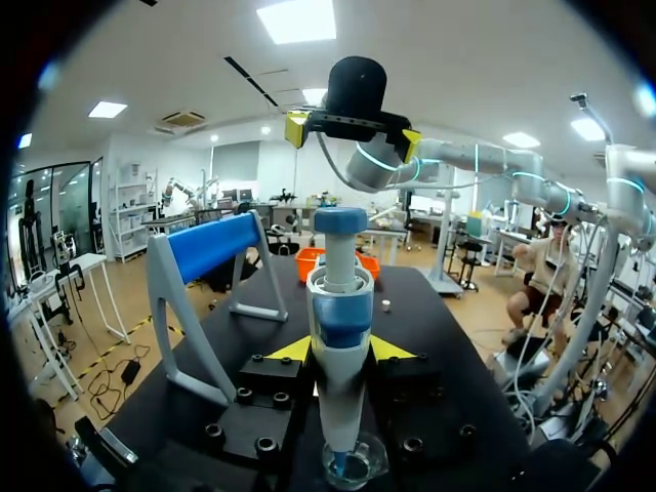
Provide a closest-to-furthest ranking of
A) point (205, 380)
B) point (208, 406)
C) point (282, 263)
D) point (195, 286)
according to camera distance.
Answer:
point (208, 406) < point (205, 380) < point (282, 263) < point (195, 286)

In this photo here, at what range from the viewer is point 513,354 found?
85.3cm

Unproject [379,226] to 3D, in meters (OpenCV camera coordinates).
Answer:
(0.423, -0.302, 2.161)

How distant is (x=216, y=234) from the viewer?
316 mm

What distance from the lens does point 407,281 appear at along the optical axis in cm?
82.3

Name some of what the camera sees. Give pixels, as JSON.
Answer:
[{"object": "pipette", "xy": [340, 309]}, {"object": "beaker", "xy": [354, 466]}]

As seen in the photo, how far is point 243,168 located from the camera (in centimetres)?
534.1

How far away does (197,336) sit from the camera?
0.220 meters

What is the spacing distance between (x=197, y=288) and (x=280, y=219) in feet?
7.759

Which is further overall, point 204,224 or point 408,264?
point 408,264

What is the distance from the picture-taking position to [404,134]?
205 mm

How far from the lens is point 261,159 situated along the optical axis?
5.266 meters

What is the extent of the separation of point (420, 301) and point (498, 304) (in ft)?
7.662

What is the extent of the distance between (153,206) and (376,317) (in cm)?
516.3

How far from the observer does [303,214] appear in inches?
171.10

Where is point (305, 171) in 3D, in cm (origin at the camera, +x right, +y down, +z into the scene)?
(-82.1, -216.7, 526.8)

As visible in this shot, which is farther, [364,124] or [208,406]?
[208,406]

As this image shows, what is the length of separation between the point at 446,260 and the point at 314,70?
12.443ft
